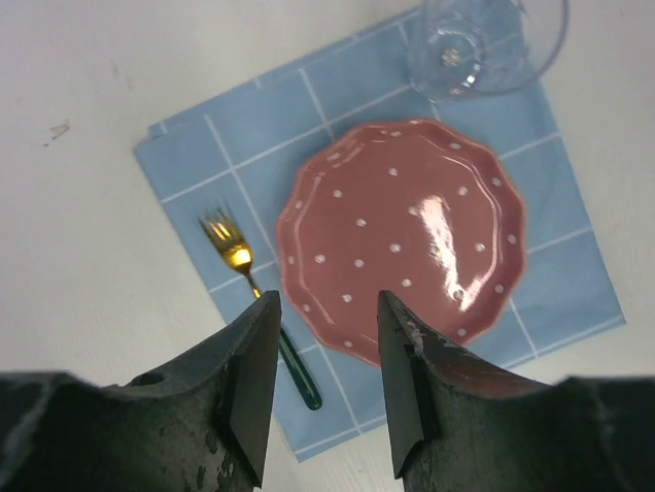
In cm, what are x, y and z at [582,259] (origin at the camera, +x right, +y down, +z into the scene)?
(21.3, 1.1, 33.0)

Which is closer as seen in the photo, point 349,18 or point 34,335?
point 349,18

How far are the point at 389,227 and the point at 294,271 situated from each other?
0.276ft

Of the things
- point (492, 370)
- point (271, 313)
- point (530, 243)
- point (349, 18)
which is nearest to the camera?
point (492, 370)

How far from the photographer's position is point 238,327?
105mm

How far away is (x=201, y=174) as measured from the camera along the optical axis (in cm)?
32.2

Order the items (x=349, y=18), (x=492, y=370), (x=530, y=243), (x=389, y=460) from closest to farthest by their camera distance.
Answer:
(x=492, y=370) < (x=349, y=18) < (x=530, y=243) < (x=389, y=460)

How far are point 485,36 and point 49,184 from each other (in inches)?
14.18

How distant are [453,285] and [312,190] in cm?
13.9

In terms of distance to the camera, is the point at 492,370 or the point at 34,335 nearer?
the point at 492,370

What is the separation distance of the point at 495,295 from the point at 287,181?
192 mm

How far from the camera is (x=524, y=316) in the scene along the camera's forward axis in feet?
1.106

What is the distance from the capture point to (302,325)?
1.127ft

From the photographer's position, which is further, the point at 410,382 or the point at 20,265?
the point at 20,265

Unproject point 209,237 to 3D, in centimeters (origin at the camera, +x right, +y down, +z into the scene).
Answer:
(-9.6, -0.7, 33.0)

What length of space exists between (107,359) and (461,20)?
39.9 cm

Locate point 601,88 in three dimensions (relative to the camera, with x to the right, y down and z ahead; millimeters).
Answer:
(219, -126, 314)

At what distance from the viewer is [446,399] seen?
60mm

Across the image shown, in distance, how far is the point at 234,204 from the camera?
1.071 ft

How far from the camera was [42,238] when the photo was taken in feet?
1.086

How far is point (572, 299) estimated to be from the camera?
334 millimetres

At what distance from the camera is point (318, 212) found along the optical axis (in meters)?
0.318

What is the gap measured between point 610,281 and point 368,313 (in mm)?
206
